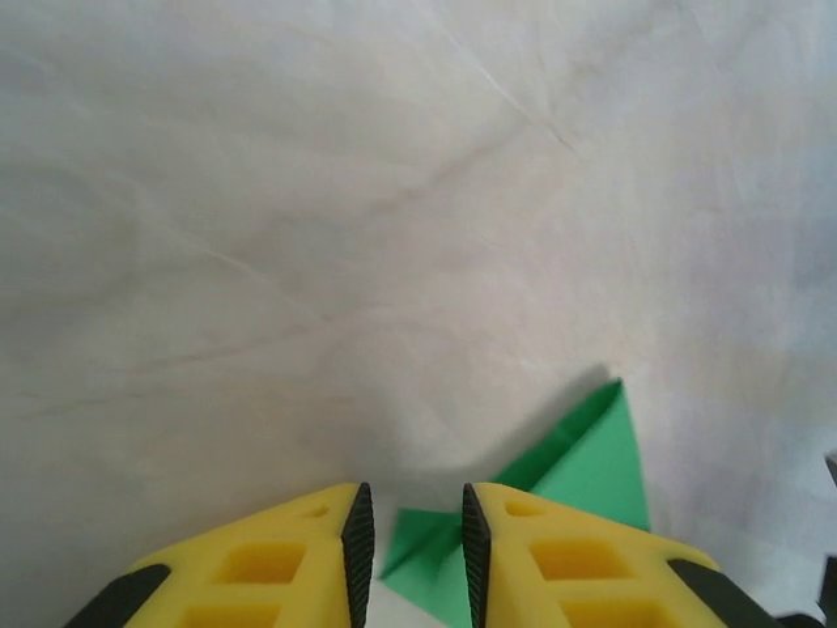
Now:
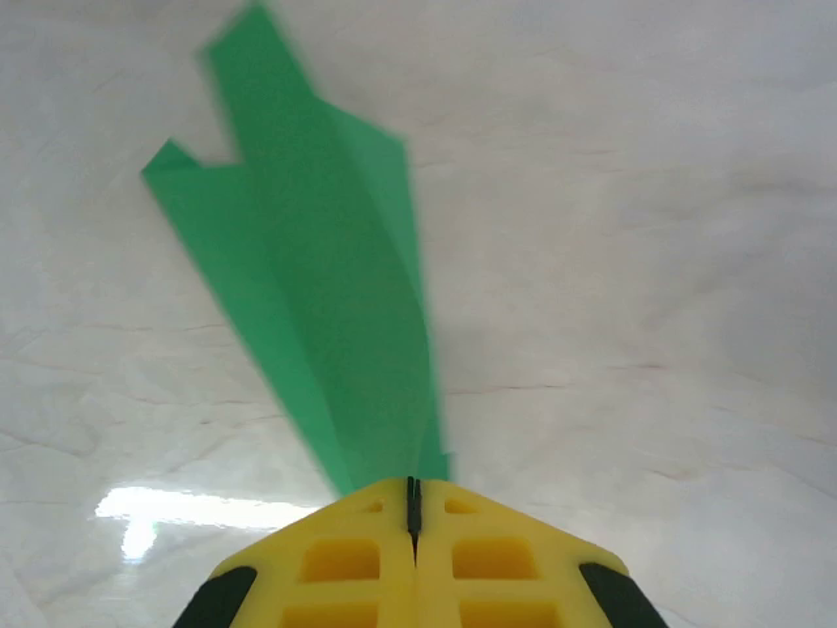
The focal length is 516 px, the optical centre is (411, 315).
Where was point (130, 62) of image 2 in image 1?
[338, 377]
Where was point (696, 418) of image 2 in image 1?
[782, 494]
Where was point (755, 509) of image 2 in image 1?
[808, 543]
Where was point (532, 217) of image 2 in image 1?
[699, 380]
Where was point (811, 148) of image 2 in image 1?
[828, 233]
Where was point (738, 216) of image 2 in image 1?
[798, 310]
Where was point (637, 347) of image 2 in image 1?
[755, 458]
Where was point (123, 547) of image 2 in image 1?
out of view
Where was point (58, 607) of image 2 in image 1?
out of view
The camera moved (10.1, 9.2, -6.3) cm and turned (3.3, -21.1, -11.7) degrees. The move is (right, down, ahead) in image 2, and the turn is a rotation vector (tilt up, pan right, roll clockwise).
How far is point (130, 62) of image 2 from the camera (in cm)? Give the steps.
In image 1: (338, 377)
Lens distortion: small
Without the rotation = (338, 377) rotated by (-3.3, 21.1, 11.7) degrees = (515, 412)
Parallax in x = 515 − 130 = 385 px
Pixels from centre = 515 − 411 = 104 px
Depth = (focal length × move right − pixels from centre × move ahead) ÷ parallax = (516 × 10.1 − 104 × (-6.3)) ÷ 385 = (5211.6 − (-655.2)) ÷ 385 = 5866.8 ÷ 385 = 15.2 cm
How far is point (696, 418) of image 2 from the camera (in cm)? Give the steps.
In image 1: (782, 494)
Lens distortion: small
Without the rotation = (782, 494) rotated by (-3.3, 21.1, 11.7) degrees = (1138, 756)
Parallax in x = 1138 − 696 = 442 px
Pixels from centre = 1138 − 411 = 727 px
Depth = (focal length × move right − pixels from centre × move ahead) ÷ parallax = (516 × 10.1 − 727 × (-6.3)) ÷ 442 = (5211.6 − (-4580.1)) ÷ 442 = 9791.7 ÷ 442 = 22.2 cm
